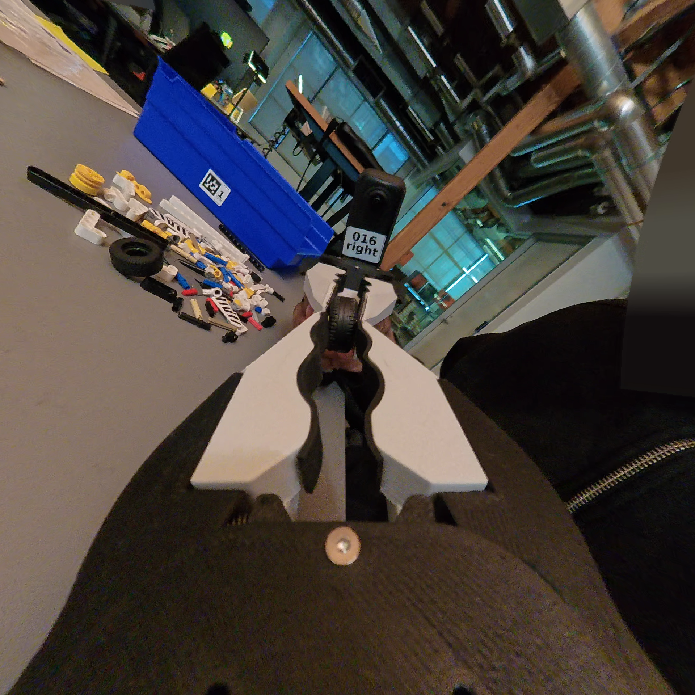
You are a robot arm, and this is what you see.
How far is it from the yellow hub at column 342, row 323 over to the grey table at column 75, row 376?
a. 57 mm
b. 125 mm
b.
How far is it from the blue bin at column 225, row 169 over to the larger black tyre at column 135, row 256?
a. 134 mm
b. 272 mm
b.
How far is it from point column 438, row 83 over to point column 485, row 502?
a. 5087 mm
b. 21505 mm
c. 8226 mm
d. 13300 mm
a.
